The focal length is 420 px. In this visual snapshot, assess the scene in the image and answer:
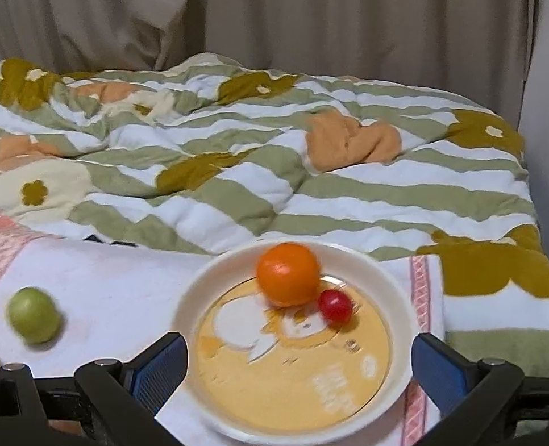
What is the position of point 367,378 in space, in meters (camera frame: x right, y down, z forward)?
(0.071, 0.119, 0.305)

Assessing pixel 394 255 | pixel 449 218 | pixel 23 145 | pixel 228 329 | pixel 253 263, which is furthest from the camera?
pixel 23 145

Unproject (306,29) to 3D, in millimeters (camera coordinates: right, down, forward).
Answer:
(102, -650, 1322)

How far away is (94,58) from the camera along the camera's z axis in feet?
4.58

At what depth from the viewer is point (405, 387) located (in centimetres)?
26.6

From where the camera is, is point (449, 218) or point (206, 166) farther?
point (206, 166)

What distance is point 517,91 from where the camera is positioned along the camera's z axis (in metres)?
1.13

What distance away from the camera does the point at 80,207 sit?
2.697 ft

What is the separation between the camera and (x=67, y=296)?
39.6cm

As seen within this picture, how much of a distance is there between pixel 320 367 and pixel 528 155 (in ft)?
3.62

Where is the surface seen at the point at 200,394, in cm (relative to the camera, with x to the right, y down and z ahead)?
(-5.5, 12.3, 28.7)

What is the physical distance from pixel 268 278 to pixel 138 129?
77.1cm

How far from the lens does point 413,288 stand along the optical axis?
0.39m

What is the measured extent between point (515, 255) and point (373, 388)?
335mm

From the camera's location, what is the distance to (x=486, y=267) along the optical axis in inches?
19.78

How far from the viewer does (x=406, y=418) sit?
10.93 inches

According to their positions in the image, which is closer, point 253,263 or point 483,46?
point 253,263

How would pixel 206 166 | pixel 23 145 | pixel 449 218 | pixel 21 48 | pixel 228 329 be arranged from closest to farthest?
1. pixel 228 329
2. pixel 449 218
3. pixel 206 166
4. pixel 23 145
5. pixel 21 48

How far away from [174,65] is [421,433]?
144.8cm

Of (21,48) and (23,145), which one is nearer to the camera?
(23,145)

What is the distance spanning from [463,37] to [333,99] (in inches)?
22.24

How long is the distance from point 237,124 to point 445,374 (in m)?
0.97

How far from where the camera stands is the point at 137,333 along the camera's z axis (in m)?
0.36
